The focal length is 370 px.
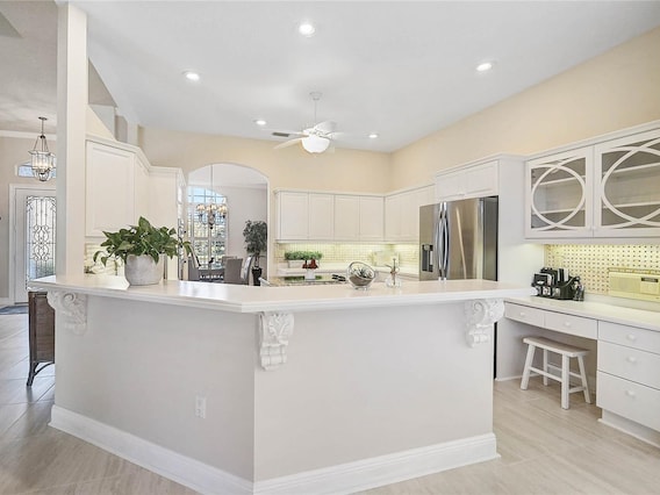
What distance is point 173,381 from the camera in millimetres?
2103

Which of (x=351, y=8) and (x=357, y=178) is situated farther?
(x=357, y=178)

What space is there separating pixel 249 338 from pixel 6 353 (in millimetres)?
4166

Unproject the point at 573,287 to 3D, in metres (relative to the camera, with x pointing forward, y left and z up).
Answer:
(3.69, -2.36, -0.39)

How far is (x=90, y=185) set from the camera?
2.86 m

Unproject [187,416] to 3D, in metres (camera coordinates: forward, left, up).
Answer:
(2.06, 0.81, -0.96)

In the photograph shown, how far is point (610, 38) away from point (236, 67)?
340 cm

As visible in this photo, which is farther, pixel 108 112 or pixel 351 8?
pixel 108 112

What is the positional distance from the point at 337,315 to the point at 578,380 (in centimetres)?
306

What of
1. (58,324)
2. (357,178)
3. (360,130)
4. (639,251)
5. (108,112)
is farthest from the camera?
(357,178)

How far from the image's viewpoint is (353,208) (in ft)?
21.3

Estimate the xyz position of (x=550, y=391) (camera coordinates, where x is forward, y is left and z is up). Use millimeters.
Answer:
(3573, -2073, -1355)

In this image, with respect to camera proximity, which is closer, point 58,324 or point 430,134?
point 58,324

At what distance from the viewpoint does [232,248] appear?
1163 cm

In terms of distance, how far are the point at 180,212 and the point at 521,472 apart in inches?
200

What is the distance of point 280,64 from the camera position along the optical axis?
367cm

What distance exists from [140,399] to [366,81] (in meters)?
3.67

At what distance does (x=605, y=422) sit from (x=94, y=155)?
4505 millimetres

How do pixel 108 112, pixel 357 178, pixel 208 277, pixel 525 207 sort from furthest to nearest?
pixel 208 277 → pixel 357 178 → pixel 108 112 → pixel 525 207

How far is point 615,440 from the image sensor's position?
2.66 meters

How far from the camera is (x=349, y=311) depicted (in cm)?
205

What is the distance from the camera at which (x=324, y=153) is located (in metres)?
6.57

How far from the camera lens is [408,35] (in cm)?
317
